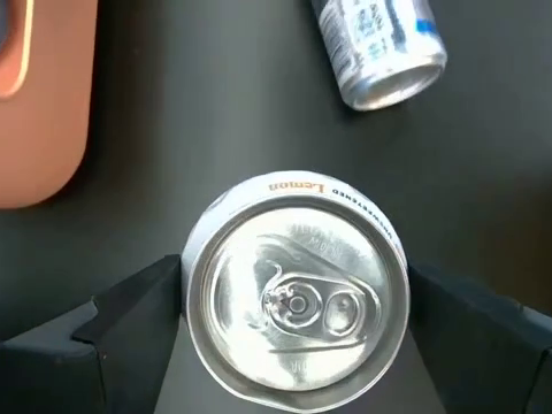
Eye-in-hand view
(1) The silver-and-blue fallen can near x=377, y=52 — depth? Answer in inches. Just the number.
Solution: 6.6
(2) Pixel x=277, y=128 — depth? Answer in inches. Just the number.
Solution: 8.5
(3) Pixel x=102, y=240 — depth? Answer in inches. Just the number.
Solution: 8.3
